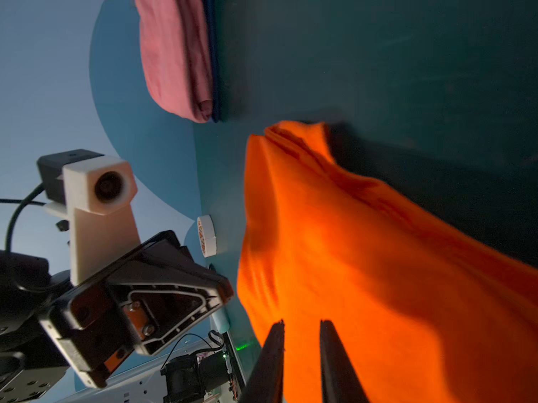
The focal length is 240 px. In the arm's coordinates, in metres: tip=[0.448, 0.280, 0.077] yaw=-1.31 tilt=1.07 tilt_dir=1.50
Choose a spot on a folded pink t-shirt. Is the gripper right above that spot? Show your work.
Folded pink t-shirt: at (172, 62)
Spot straight below the gripper: (356, 310)
Offset right in the picture ~ -0.320 m
Offset up in the picture ~ 0.183 m
Picture right, in the arm's axes = (cos(yaw), sin(yaw)) = (cos(-1.31), sin(-1.31)) = (0.258, -0.966)
Picture up, in the arm's axes = (-sin(yaw), cos(yaw)) = (0.966, 0.258)
Move = offset right * picture right + offset up * picture up = -0.320 * (0.258, -0.966) + 0.183 * (0.966, 0.258) = (0.094, 0.356) m
Target = tip + move = (0.448, 0.280) + (0.094, 0.356) = (0.542, 0.636) m
Length of the move = sqrt(0.094**2 + 0.356**2) = 0.368 m
Lined up (within 0.02 m)? 0.368 >= 0.02, so no
